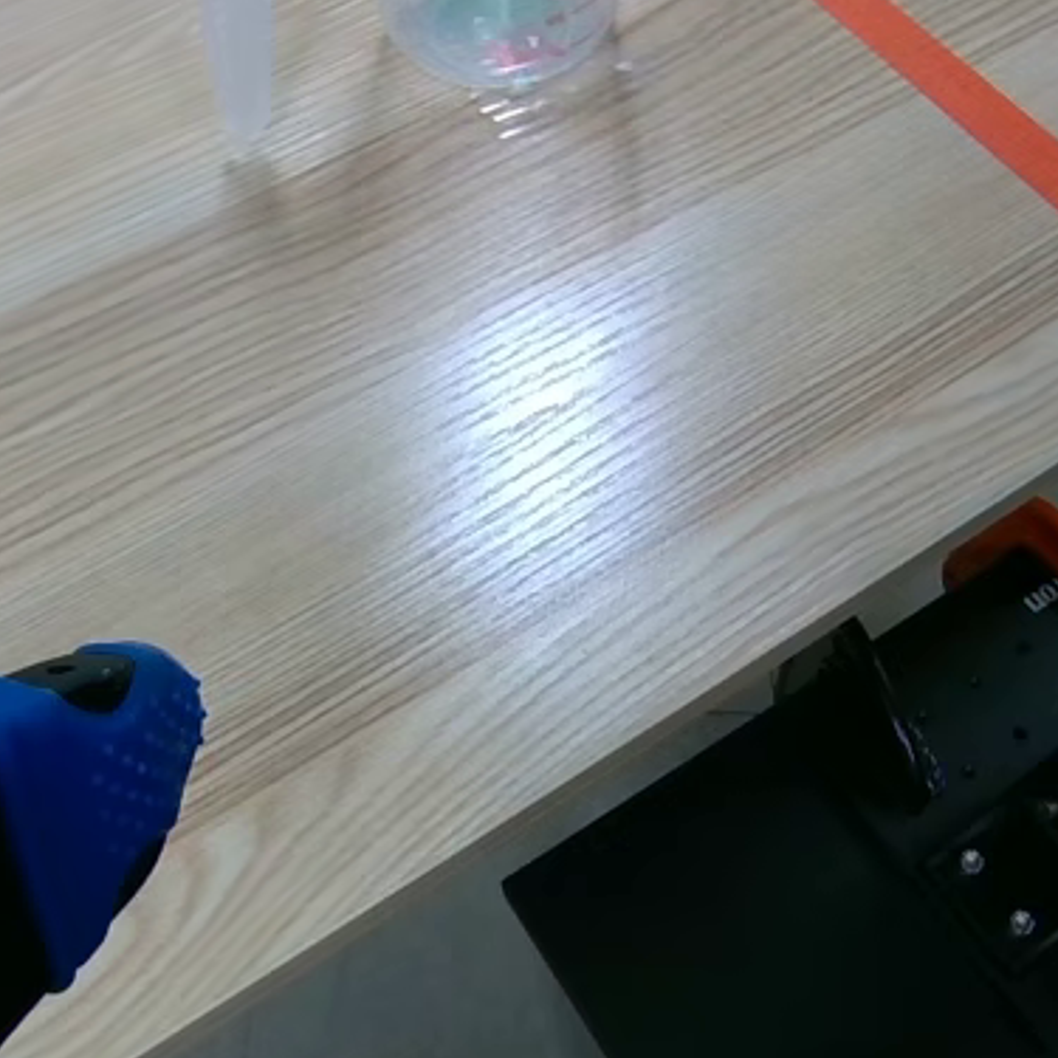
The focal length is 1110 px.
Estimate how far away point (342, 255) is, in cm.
31.5
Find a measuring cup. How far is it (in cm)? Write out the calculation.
Location: (489, 18)
Edge pixels: (385, 18), (613, 18)
Span in pixels = 613 - 385 = 228 px
Real span ~ 6.9 cm
Distance = focal length * real span / span in pixels = 1110 * 6.9 / 228 = 33.6 cm
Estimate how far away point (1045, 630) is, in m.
0.498
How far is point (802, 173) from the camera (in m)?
0.324
